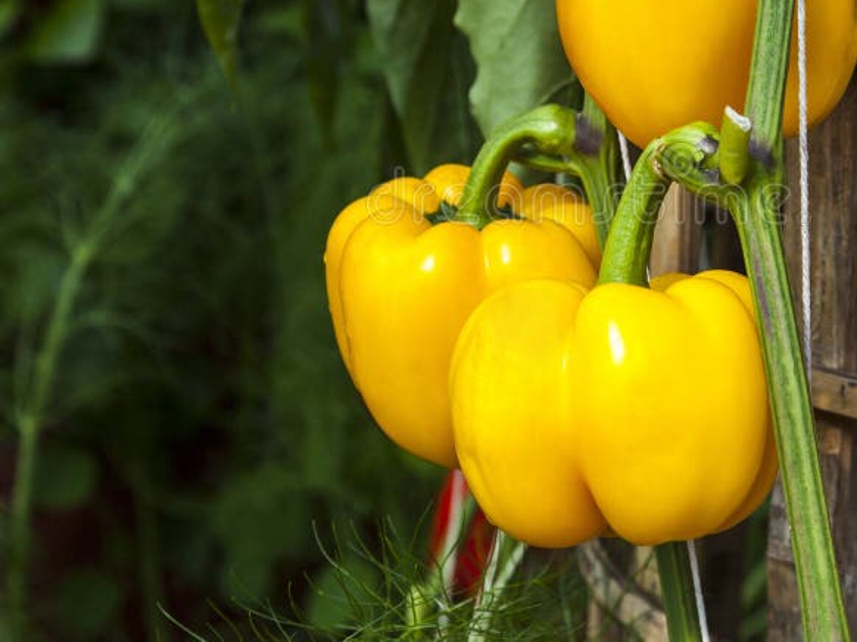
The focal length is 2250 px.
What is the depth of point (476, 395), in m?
0.56
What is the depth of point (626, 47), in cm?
57.1
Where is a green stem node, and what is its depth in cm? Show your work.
Location: (504, 150)
Edge pixels: (455, 215), (567, 108)
Span in pixels = √((567 - 455)² + (215 - 108)²) = 155 px
Real span ≈ 4.1 cm
Distance from the camera = focal length × real span / span in pixels = 2250 × 4.1 / 155 = 59.5 cm
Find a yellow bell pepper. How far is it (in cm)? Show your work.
Location: (613, 410)
Edge pixels: (454, 413), (766, 407)
Span in pixels = √((766 - 454)² + (413 - 407)²) = 312 px
Real span ≈ 7.6 cm
Distance from the camera = focal length × real span / span in pixels = 2250 × 7.6 / 312 = 54.8 cm
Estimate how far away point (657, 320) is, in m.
0.54
